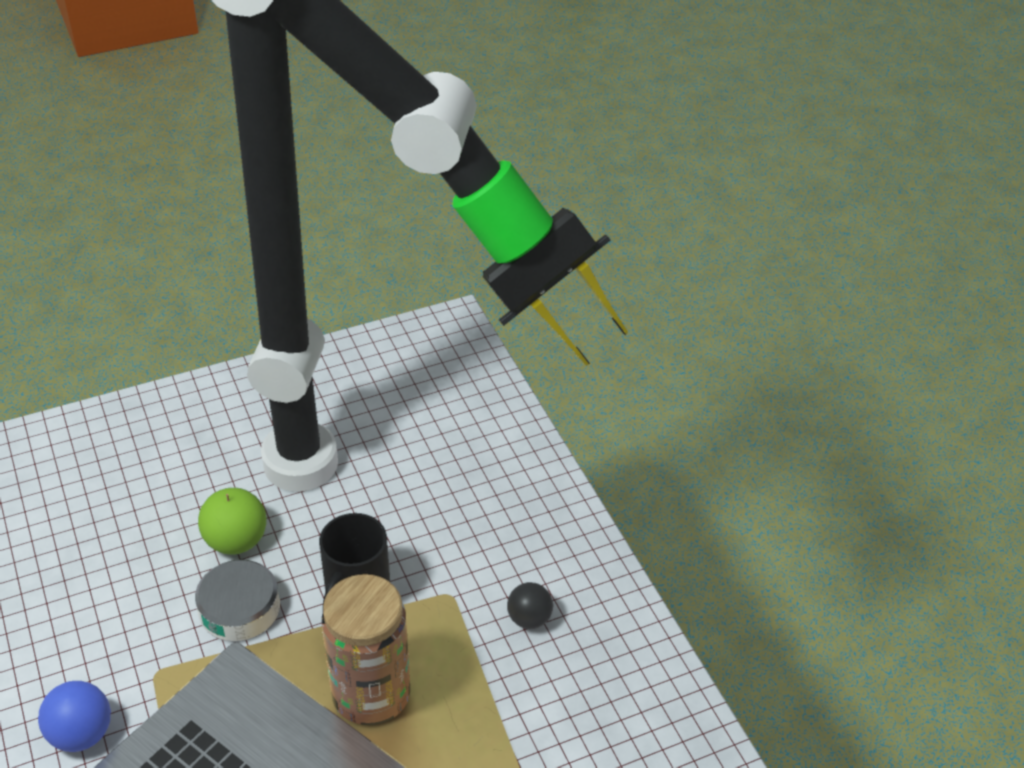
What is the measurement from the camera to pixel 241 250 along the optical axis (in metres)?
3.09

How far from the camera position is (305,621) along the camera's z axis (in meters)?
1.43

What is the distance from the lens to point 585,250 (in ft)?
4.33

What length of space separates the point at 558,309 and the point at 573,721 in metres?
1.69

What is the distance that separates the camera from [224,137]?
339.8 centimetres

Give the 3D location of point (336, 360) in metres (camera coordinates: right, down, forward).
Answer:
(-0.220, -0.029, 1.713)

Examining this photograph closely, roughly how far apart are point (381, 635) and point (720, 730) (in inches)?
14.18

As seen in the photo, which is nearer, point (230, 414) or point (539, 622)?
point (539, 622)

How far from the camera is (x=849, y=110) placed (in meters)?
3.54

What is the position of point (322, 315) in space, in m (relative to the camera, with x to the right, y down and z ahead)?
(-0.408, -0.147, 2.942)

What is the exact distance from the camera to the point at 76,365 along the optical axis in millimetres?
2820

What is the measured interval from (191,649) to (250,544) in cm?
12.8

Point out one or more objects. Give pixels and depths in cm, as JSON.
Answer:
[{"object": "jar", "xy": [366, 649], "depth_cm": 125.3}, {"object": "ball", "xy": [530, 605], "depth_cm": 140.1}]

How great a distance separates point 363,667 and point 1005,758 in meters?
1.38

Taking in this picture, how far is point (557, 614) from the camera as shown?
1.45 metres

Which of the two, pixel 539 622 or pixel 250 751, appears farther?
pixel 539 622

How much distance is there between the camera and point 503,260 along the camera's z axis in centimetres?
130.0

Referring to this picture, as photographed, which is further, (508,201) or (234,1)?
(508,201)
